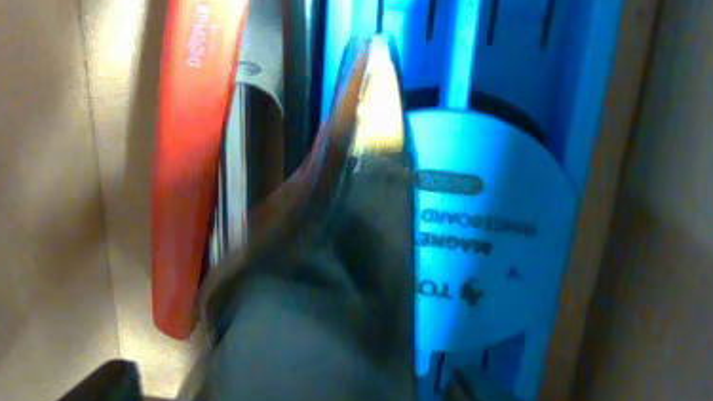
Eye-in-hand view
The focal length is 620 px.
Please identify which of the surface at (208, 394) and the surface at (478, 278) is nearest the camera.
the surface at (208, 394)

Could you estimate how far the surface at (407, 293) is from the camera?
~101 mm

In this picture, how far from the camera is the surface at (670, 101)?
~126 mm

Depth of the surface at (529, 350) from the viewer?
~138 mm

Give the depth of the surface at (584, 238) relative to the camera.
~154 mm

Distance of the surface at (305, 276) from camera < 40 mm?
no

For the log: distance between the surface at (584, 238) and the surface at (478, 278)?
~39 mm

